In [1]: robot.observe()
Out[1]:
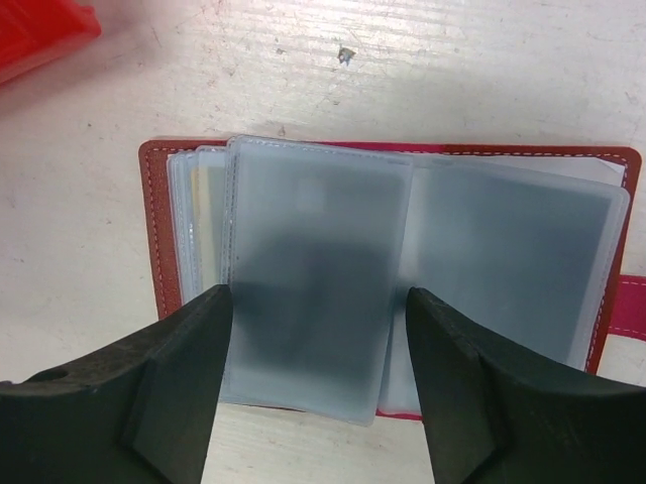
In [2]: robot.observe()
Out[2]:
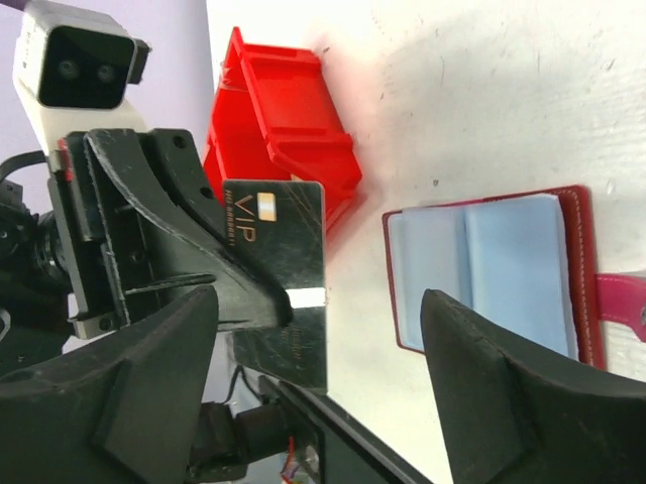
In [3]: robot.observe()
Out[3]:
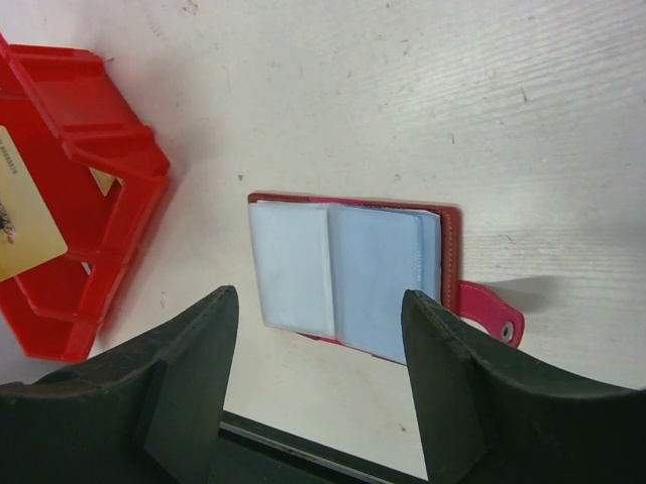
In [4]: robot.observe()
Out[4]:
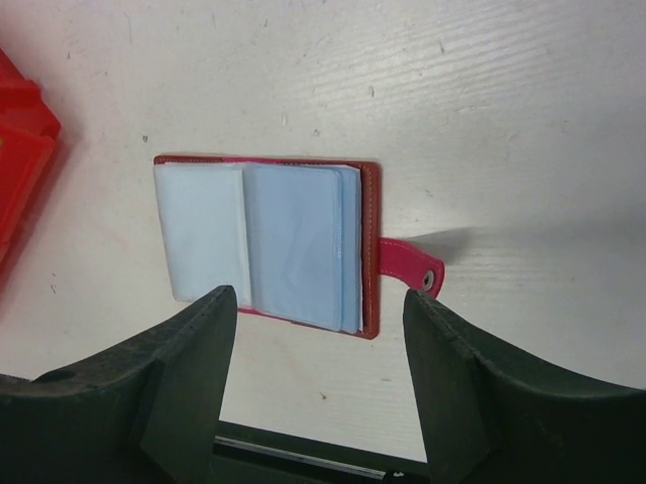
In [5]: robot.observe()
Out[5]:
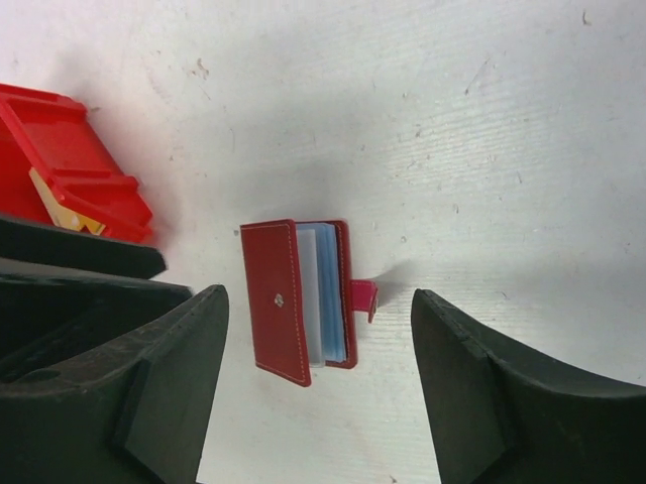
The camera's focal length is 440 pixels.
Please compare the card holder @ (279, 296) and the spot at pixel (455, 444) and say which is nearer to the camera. The spot at pixel (455, 444)
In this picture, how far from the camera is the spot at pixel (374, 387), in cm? 30.4 cm
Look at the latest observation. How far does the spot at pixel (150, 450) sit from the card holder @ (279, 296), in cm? 20.3 cm
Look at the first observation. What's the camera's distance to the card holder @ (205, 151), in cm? 14.8 cm
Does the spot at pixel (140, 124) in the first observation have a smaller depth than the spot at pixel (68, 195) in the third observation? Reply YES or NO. YES
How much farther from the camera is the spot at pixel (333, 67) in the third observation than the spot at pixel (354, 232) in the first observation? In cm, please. 11.6 cm
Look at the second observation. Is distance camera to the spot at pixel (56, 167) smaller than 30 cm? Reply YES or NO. YES
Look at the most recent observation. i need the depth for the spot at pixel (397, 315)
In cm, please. 28.9 cm
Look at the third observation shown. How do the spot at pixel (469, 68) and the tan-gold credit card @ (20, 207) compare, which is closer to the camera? The spot at pixel (469, 68)
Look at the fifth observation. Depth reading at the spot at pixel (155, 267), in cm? 22.6 cm
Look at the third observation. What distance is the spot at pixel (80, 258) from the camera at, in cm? 40.6 cm
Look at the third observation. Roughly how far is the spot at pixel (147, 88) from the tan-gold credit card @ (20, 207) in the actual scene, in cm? 15.2 cm
